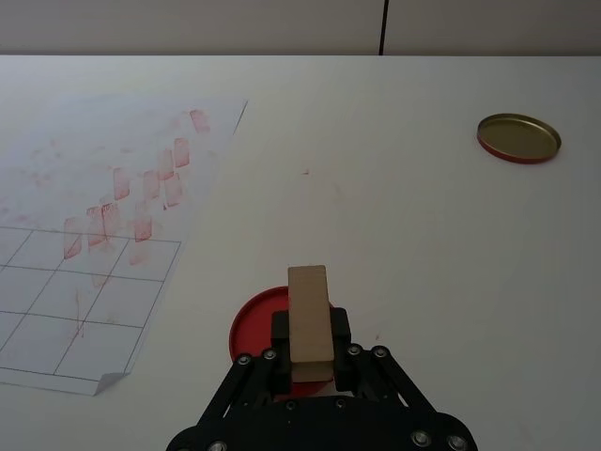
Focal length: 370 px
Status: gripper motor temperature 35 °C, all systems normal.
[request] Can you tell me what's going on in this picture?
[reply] A black gripper holds a wooden block over a round red object on a white table, with a sheet of paper covered in red marks on the left and a round lid on the right.
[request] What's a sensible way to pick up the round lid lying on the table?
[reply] Grip it gently by its raised rim so it doesn't slip or bend.
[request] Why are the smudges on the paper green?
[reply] They're actually red.
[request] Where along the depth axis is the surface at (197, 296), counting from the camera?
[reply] 23.8 cm
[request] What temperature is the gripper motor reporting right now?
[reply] The gripper motor is reporting 35 °C.
